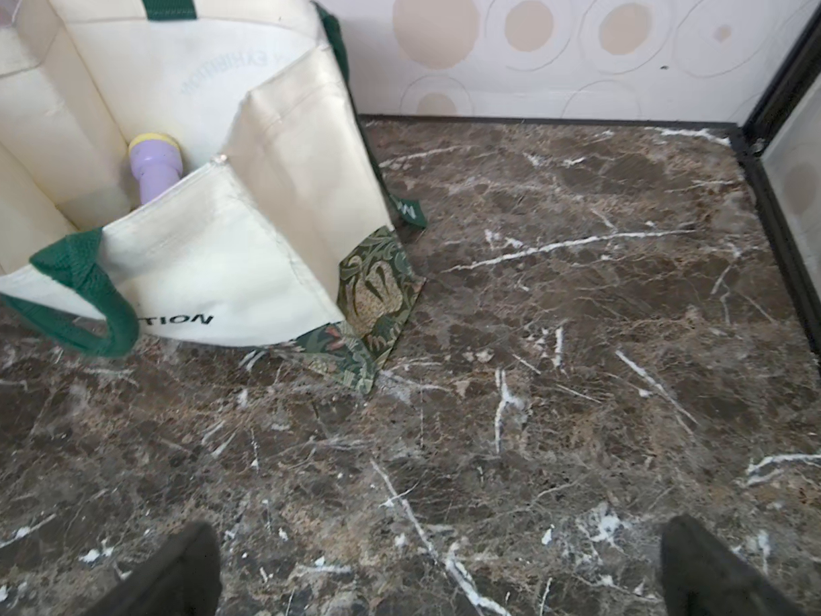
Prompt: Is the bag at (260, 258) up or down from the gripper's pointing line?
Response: down

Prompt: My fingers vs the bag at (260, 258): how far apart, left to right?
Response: 11.2 centimetres left

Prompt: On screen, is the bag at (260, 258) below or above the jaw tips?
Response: above

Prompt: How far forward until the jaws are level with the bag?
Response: 19.2 centimetres

